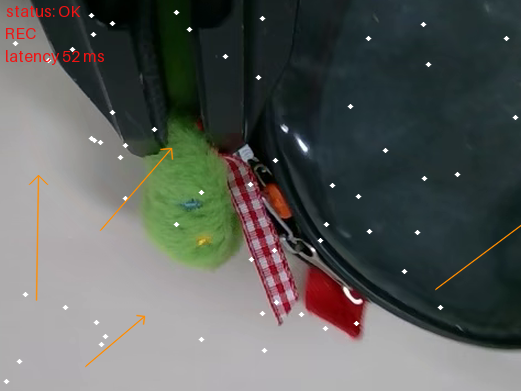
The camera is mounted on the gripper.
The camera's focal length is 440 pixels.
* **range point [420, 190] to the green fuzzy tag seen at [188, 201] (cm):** 7
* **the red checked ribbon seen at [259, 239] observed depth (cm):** 11
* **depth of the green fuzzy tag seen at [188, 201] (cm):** 9
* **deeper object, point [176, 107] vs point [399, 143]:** point [399, 143]
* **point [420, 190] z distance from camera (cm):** 13
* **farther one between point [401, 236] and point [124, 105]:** point [401, 236]
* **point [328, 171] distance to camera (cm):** 12
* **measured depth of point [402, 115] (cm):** 12
